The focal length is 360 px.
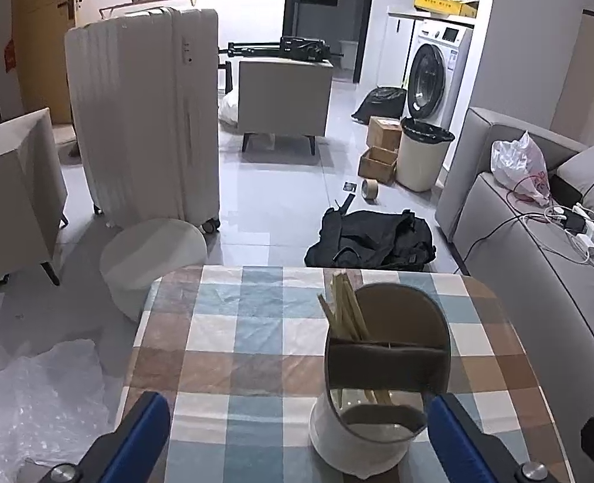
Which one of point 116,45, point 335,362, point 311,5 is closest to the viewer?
point 335,362

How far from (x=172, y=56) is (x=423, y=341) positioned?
0.831 m

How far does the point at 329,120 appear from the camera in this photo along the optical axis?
2.339 meters

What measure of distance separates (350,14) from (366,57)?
1.915 metres

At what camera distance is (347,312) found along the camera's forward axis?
29.2cm

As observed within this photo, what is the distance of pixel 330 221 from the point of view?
48.62 inches

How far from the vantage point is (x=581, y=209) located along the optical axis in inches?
33.30

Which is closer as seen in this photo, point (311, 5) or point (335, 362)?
point (335, 362)

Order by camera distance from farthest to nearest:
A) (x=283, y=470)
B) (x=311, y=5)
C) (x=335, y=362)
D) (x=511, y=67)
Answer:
(x=311, y=5), (x=511, y=67), (x=283, y=470), (x=335, y=362)

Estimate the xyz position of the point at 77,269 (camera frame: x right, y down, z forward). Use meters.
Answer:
(-0.717, 0.065, 1.024)

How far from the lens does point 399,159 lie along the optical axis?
5.352 ft

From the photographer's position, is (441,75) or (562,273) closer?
(562,273)

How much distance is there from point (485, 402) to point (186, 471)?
15.24 inches

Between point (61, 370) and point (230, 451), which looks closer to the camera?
point (230, 451)

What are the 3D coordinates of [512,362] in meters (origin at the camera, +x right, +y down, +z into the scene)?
(0.333, 0.171, 0.460)

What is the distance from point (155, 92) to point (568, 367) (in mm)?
1138

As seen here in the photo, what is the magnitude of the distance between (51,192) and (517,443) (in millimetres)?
1331

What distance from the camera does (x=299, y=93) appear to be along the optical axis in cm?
161.7

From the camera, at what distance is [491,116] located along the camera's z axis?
103.2cm

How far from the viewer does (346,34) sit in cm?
440.8

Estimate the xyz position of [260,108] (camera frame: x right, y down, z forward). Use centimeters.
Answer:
(-17.4, -64.5, 165.9)

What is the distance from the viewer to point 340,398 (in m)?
0.294

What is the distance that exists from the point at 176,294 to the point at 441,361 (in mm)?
382
